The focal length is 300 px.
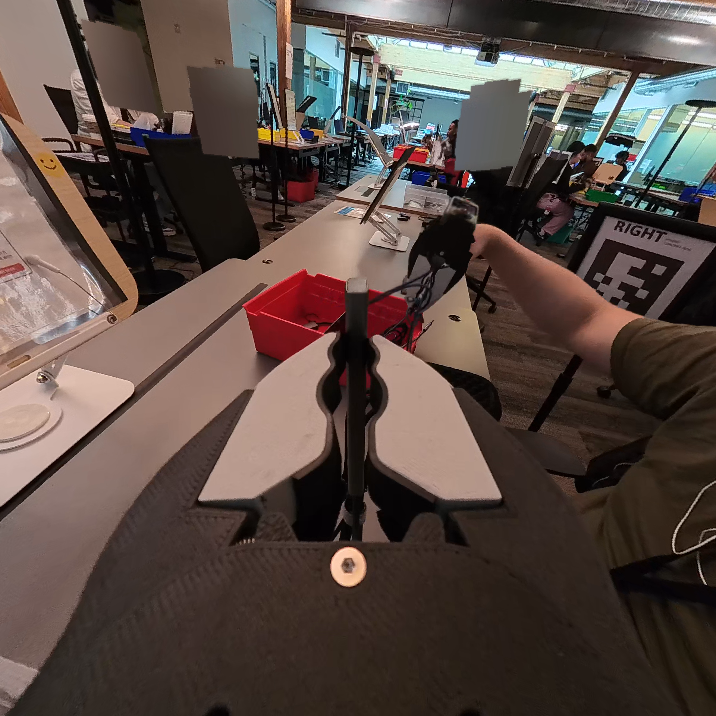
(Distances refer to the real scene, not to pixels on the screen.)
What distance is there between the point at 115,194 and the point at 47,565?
3.076m

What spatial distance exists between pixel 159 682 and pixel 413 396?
7.4 centimetres

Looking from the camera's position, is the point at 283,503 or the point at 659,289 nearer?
the point at 283,503

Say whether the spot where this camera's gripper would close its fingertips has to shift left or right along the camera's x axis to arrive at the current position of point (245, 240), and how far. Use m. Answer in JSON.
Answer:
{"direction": "left", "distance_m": 0.462}

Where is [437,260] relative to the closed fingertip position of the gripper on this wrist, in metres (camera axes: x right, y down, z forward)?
(0.126, -0.144, 0.330)

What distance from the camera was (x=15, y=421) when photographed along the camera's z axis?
1.290 feet

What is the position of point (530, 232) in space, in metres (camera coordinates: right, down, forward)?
(2.542, -1.853, 4.436)

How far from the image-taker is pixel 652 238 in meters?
0.629

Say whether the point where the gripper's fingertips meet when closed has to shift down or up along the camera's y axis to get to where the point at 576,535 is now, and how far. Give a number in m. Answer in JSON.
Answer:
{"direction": "down", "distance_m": 0.043}

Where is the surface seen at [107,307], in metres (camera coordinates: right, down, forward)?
(-0.326, -0.065, 0.391)

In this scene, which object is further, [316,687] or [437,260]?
[437,260]

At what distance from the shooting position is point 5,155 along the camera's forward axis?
0.309 m

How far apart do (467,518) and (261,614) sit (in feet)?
0.132

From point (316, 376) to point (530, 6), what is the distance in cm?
683.6

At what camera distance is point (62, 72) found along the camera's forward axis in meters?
3.631

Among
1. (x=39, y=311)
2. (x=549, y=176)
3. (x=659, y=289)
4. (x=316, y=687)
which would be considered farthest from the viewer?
(x=549, y=176)

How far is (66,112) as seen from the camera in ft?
7.407

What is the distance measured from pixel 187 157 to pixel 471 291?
7.663ft

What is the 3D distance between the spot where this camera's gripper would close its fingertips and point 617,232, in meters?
0.833

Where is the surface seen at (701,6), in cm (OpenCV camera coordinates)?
(415.2, -425.6, 363.4)

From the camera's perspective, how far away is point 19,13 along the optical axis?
319.7 centimetres

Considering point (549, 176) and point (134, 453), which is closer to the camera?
point (134, 453)

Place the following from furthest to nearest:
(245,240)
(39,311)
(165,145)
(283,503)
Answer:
(245,240), (165,145), (39,311), (283,503)

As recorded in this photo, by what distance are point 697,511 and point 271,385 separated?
43.9cm

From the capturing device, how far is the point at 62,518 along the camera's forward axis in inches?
12.78

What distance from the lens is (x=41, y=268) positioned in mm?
333

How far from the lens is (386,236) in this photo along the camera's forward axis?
137.2 cm
